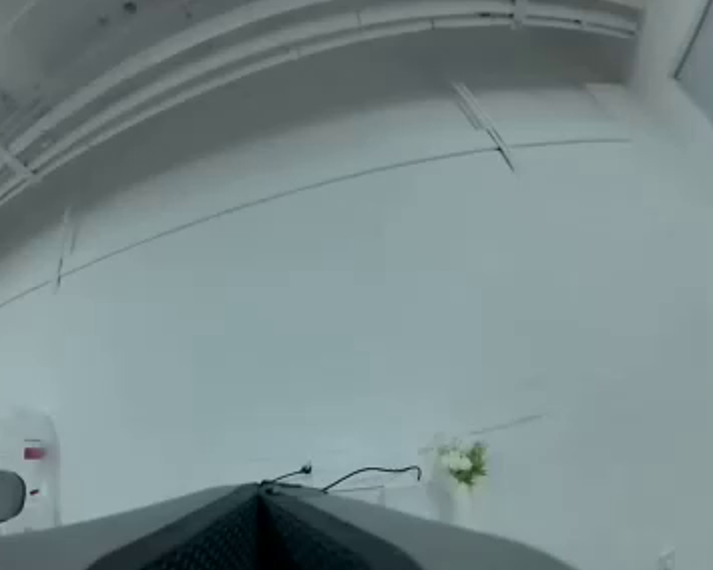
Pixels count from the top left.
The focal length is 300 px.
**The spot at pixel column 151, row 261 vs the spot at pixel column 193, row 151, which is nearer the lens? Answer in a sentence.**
The spot at pixel column 151, row 261 is nearer the lens.

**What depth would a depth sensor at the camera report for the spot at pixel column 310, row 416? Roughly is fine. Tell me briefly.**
Roughly 1.1 metres.

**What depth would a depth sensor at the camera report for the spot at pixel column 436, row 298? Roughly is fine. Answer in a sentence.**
It's roughly 1.2 metres from the lens.

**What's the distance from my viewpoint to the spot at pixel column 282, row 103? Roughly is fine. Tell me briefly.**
Approximately 1.9 metres.

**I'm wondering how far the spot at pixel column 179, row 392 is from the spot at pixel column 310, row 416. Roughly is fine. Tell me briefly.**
0.6 metres

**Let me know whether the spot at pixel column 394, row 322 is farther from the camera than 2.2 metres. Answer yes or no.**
No.

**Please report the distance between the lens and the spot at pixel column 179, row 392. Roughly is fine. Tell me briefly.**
Maybe 1.1 metres.

